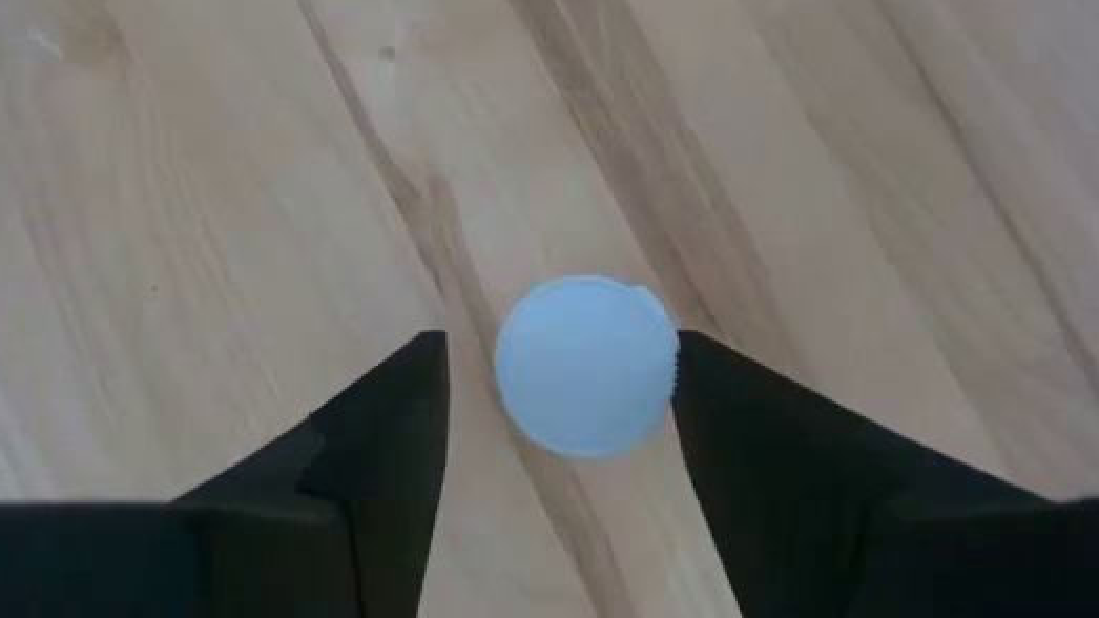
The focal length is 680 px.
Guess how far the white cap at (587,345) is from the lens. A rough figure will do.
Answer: approx. 4 in
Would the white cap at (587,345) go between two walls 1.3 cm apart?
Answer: no
